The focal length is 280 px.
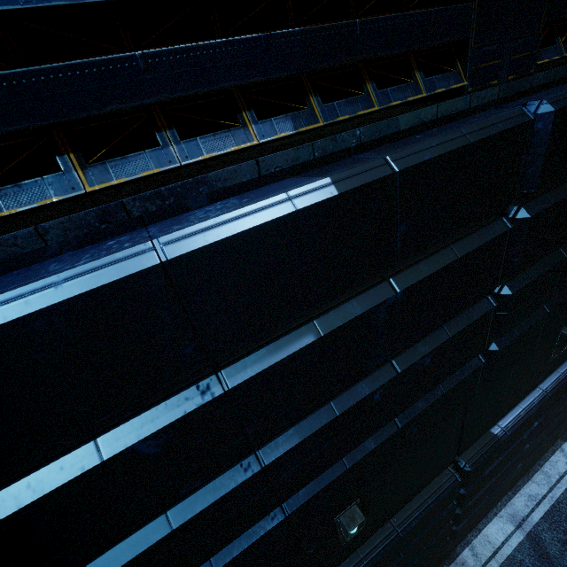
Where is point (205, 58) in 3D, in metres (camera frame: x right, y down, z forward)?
(-0.41, -1.19, 1.50)

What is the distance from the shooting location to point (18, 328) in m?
1.17

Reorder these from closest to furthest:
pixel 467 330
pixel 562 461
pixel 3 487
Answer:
pixel 3 487 < pixel 467 330 < pixel 562 461

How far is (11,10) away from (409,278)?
269 centimetres

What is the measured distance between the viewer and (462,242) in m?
2.60

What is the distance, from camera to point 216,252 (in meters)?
1.45

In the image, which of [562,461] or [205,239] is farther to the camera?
[562,461]

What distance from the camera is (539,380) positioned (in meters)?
6.15

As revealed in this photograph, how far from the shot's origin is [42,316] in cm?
120

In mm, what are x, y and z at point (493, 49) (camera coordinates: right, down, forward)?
(1783, -1986, 2402)

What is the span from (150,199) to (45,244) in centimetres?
56

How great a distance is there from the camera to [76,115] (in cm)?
134

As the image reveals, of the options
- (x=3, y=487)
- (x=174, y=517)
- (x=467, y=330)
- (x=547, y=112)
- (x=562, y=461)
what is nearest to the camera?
(x=3, y=487)

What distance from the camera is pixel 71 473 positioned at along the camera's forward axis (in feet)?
5.05

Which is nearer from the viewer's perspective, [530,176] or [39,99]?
[39,99]

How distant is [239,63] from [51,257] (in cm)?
146

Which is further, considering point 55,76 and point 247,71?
point 247,71

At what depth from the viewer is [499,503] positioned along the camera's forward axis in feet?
30.7

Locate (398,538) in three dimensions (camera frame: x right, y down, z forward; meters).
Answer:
(1.95, 4.32, 4.81)

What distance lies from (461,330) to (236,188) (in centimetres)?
279

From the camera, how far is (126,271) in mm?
1296

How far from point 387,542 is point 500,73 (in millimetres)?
6624

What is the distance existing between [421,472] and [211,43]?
612 cm
